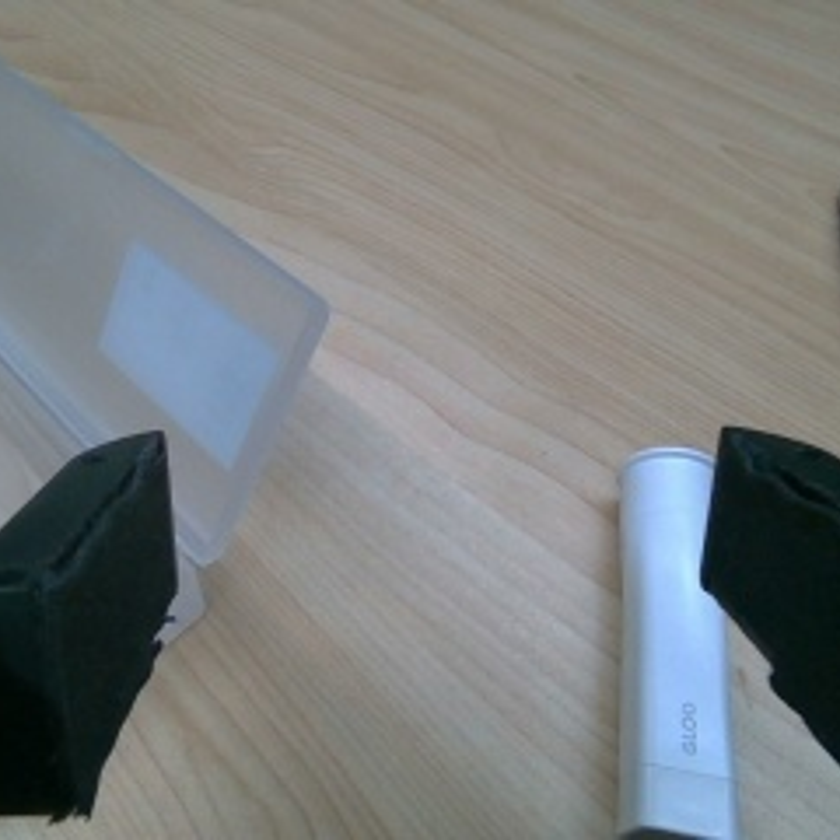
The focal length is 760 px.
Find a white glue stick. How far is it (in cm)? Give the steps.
Location: (677, 778)
Edges: (624, 644), (726, 644)
Span in pixels = 726 - 624 = 102 px
True span ≈ 2.2 cm
Depth = focal length * true span / span in pixels = 760 * 2.2 / 102 = 16.4 cm
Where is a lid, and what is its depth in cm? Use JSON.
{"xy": [148, 323], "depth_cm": 18.5}
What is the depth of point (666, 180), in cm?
30.0
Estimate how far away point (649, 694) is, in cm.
16.0
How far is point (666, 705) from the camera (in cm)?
15.8
